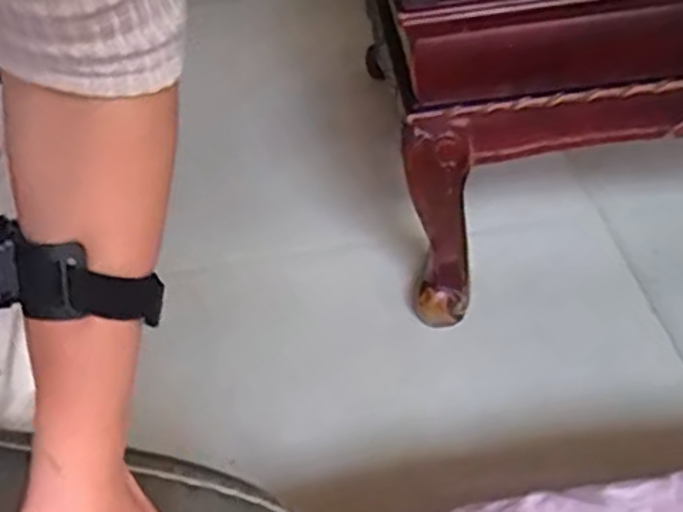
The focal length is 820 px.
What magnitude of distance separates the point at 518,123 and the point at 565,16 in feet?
0.455

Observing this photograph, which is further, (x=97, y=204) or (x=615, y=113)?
(x=615, y=113)

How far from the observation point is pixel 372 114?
205.2 centimetres

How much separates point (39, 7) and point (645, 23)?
857mm

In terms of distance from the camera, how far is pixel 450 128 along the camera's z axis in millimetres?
1010

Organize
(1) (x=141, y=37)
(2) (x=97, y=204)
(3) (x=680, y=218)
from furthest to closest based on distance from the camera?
(3) (x=680, y=218) > (2) (x=97, y=204) > (1) (x=141, y=37)

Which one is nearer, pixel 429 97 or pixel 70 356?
pixel 70 356

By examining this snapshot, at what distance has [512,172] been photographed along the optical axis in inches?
56.33

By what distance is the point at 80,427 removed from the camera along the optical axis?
38.0 centimetres

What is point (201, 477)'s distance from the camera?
1.734 feet

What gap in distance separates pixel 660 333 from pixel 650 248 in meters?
0.294

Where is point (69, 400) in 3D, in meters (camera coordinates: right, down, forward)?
(-0.126, 0.066, 0.378)

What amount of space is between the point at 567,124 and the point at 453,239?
0.217 meters

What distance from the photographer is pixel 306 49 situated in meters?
2.084

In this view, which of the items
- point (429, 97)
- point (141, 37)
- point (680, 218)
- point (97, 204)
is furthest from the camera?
point (680, 218)

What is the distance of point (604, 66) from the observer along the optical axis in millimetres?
986

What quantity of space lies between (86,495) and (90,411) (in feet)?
0.130

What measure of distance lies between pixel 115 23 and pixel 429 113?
0.710 m

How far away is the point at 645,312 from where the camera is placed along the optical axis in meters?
1.266

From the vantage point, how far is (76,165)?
352mm

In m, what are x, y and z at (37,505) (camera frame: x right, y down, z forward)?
(-0.140, 0.114, 0.380)

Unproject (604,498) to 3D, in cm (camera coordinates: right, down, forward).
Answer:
(19.2, 17.6, 63.0)

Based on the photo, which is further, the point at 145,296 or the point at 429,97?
the point at 429,97
